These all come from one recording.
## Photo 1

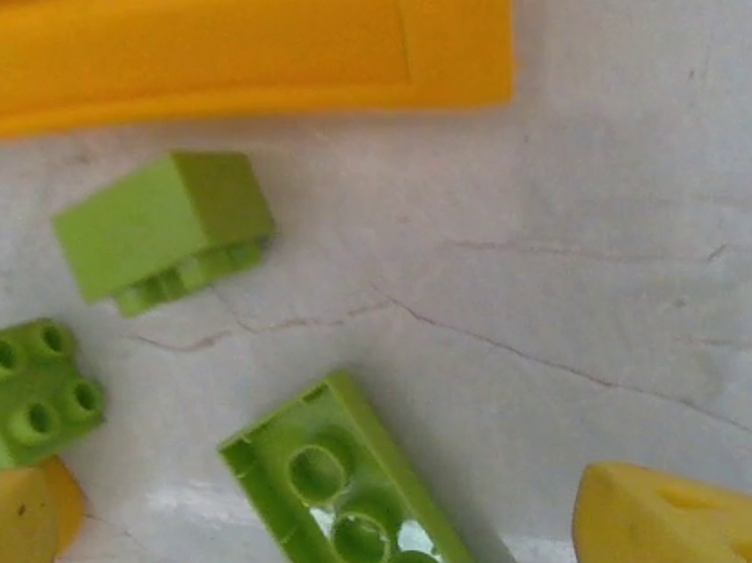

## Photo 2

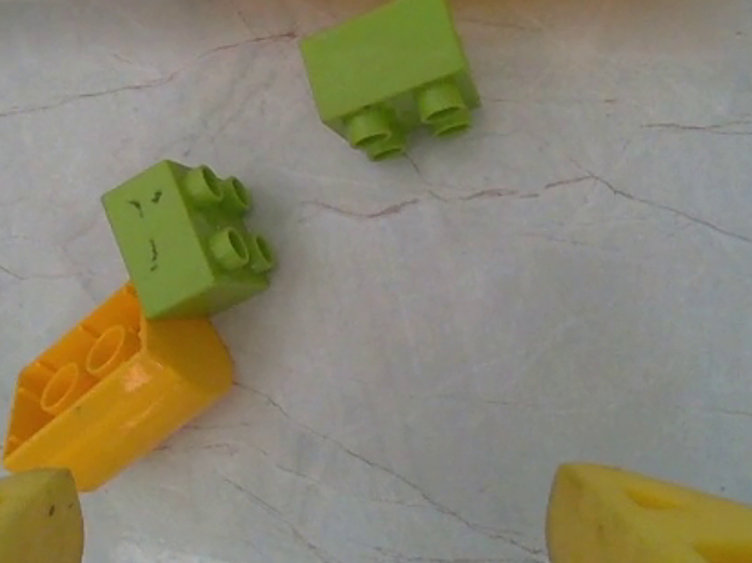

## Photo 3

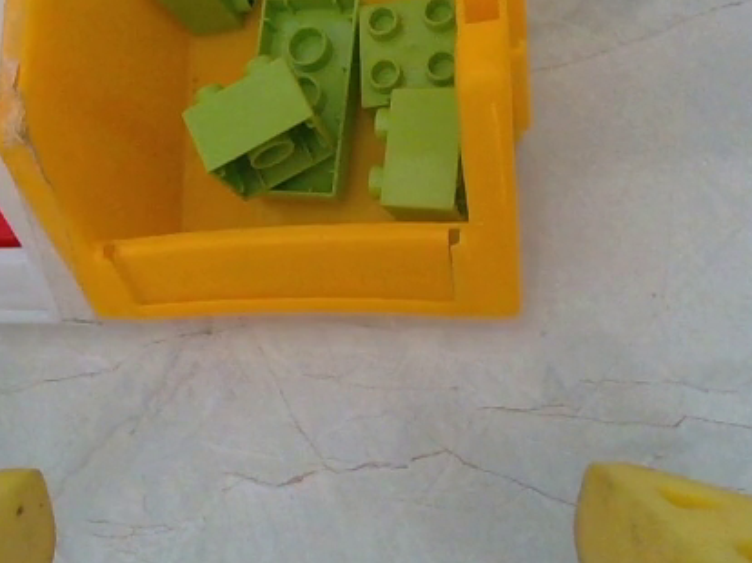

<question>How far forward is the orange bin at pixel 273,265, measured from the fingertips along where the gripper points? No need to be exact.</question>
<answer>Around 9 centimetres</answer>
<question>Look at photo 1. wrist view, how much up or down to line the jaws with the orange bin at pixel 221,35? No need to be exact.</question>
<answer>Up by 5 centimetres</answer>
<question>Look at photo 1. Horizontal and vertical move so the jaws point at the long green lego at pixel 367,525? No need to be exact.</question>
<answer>Right by 1 centimetre, down by 5 centimetres</answer>
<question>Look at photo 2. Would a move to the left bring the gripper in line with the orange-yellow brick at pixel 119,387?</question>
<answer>Yes</answer>
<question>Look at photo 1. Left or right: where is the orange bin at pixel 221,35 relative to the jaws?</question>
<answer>Left</answer>
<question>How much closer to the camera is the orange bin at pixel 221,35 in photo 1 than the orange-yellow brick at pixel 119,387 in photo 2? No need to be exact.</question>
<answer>4 centimetres</answer>
